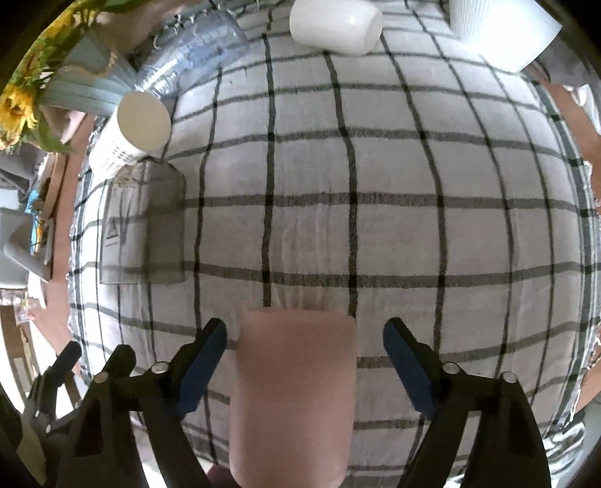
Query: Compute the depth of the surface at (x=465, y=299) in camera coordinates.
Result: 124 millimeters
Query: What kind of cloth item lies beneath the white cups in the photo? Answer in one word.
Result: Tablecloth
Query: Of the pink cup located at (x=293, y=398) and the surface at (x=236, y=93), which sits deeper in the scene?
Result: the surface at (x=236, y=93)
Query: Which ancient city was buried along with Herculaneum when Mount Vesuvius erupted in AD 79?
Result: The city of Pompeii was buried by that eruption.
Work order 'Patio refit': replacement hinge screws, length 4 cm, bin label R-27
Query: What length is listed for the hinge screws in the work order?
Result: The listed length of the hinge screws is 4 cm.
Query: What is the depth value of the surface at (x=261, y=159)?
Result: 161 millimeters
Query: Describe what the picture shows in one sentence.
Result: A black two-fingered gripper is positioned around a smooth pink object over a table with a checked cloth, with white cups, clear containers and yellow flowers farther back.
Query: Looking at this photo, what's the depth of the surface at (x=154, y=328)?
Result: 176 millimeters
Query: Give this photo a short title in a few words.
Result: Robot gripper over a table
